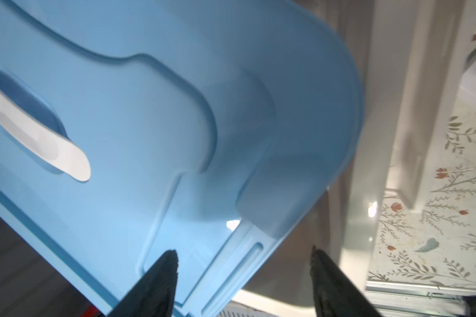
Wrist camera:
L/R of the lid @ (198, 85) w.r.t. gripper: Left
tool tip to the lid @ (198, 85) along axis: 0.7 inches
